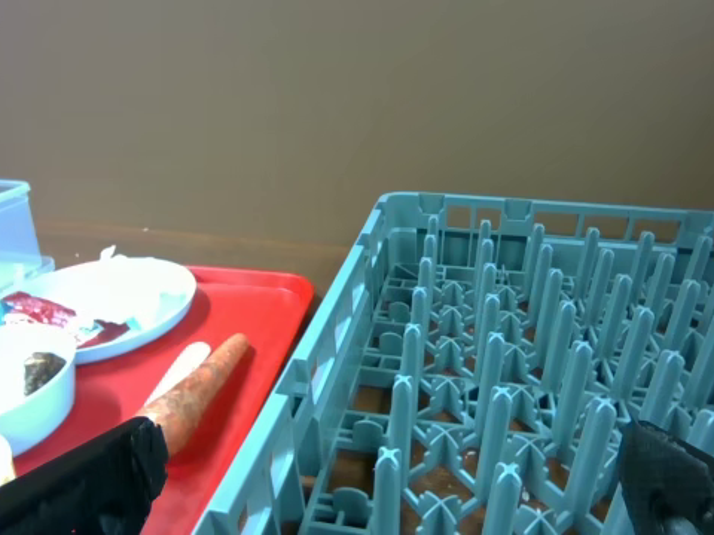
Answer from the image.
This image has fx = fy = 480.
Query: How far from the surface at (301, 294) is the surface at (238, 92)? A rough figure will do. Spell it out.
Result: twenty-seven centimetres
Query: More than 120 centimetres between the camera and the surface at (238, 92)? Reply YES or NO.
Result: NO
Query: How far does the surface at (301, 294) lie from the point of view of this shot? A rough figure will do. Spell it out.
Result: fifty-two centimetres
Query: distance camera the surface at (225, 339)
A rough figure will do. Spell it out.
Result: forty-five centimetres
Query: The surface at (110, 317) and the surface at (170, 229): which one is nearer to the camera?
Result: the surface at (110, 317)
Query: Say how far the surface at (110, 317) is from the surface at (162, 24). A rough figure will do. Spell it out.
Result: thirty-five centimetres
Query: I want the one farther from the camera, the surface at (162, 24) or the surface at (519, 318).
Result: the surface at (162, 24)
